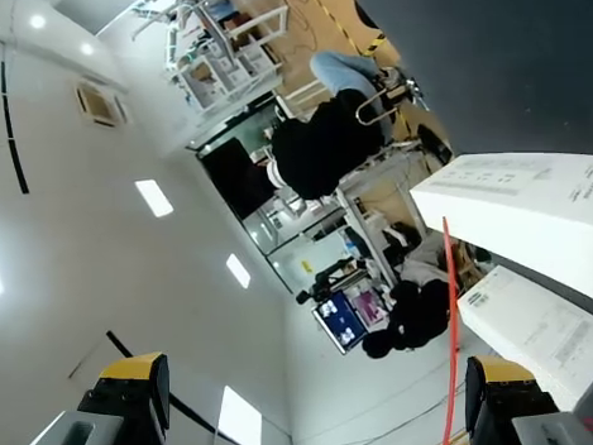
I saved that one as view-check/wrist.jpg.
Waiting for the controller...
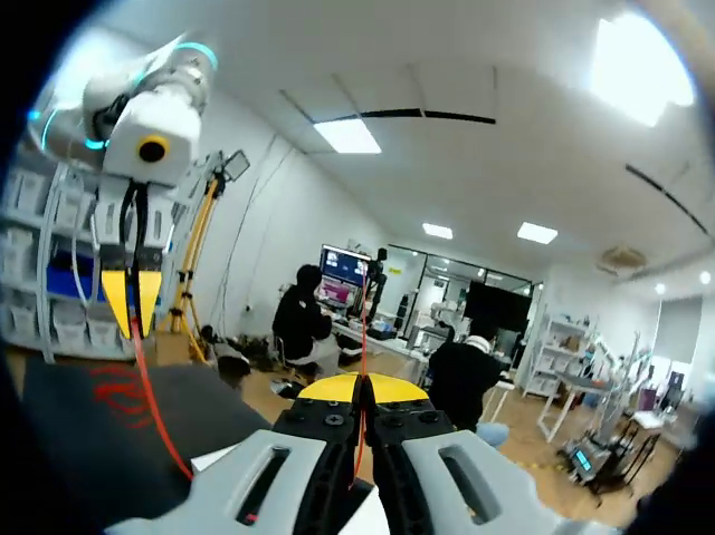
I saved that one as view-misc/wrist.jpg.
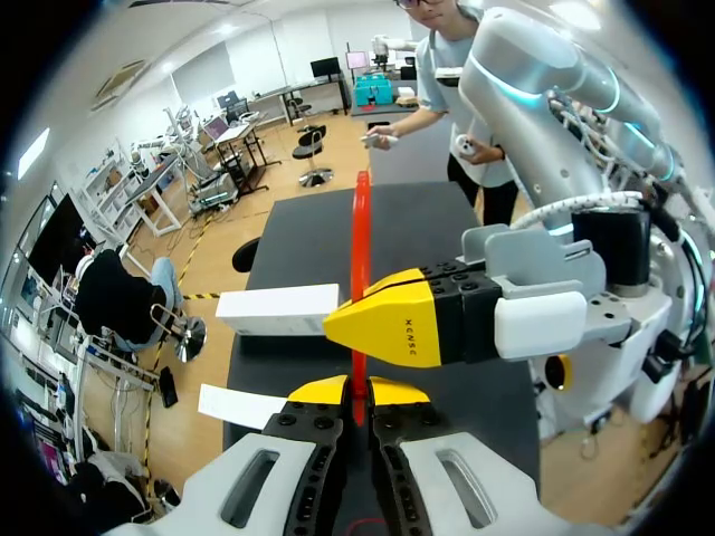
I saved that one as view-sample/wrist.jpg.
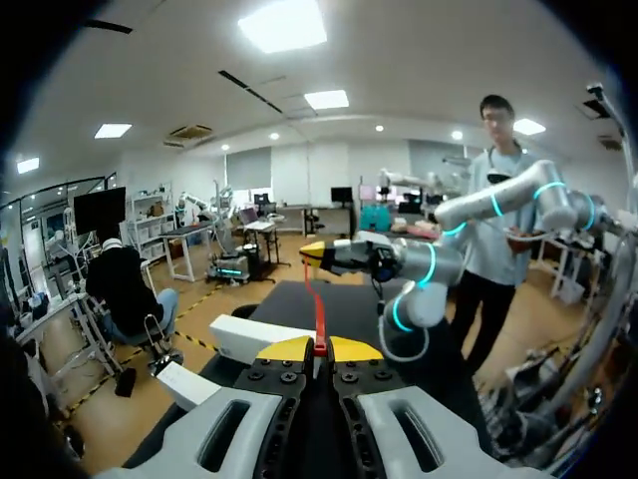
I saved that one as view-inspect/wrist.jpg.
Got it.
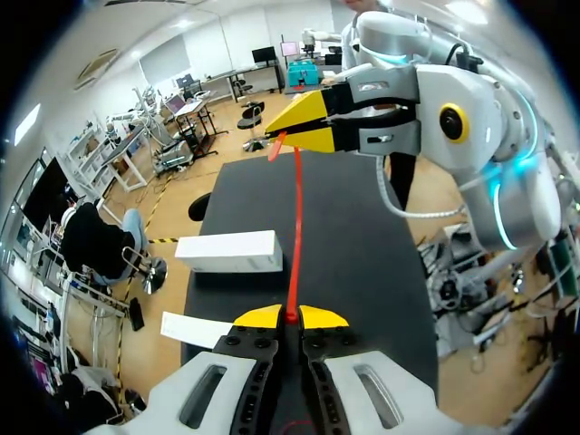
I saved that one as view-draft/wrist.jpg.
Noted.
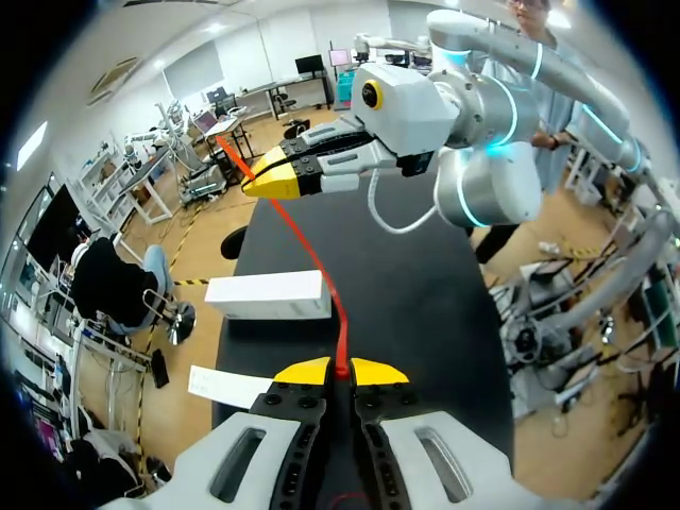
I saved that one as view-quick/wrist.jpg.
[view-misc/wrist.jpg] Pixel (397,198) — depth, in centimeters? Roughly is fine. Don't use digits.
Three hundred sixty-six centimetres.
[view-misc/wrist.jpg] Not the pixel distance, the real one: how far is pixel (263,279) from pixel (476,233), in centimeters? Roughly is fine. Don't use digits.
Three hundred sixty-four centimetres.
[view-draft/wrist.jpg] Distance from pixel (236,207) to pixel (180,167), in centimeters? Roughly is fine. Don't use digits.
Two hundred twenty-nine centimetres.
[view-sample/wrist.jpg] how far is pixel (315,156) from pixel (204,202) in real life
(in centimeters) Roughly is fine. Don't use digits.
One hundred fifty centimetres.
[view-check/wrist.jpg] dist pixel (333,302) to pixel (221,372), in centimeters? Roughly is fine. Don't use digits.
One hundred forty-one centimetres.
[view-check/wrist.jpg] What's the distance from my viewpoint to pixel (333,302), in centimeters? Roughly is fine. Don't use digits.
Two hundred thirty-nine centimetres.
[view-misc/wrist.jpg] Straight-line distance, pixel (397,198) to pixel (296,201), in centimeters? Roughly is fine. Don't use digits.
One hundred sixty centimetres.
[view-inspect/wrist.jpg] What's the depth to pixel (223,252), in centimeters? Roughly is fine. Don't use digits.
Two hundred eighty-four centimetres.
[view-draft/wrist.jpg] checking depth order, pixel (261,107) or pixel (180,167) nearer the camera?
Pixel (261,107).
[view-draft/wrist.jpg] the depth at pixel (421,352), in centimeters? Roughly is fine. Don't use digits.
Thirty-two centimetres.
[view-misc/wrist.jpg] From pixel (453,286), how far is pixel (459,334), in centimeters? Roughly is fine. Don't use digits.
Two hundred fifty-one centimetres.
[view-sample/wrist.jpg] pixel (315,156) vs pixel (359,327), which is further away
Pixel (315,156).
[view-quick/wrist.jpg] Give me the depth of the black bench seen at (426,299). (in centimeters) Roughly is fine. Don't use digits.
Fifty centimetres.
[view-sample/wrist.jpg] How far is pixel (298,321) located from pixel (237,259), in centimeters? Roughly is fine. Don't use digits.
Sixty-two centimetres.
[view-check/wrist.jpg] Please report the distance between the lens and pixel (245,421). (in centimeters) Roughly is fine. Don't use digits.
Two hundred nine centimetres.
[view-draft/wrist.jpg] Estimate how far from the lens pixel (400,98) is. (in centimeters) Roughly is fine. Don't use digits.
Eleven centimetres.
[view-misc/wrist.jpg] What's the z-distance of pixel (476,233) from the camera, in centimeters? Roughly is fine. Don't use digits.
Three hundred ninety-seven centimetres.
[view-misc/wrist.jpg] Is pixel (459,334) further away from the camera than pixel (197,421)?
Yep.
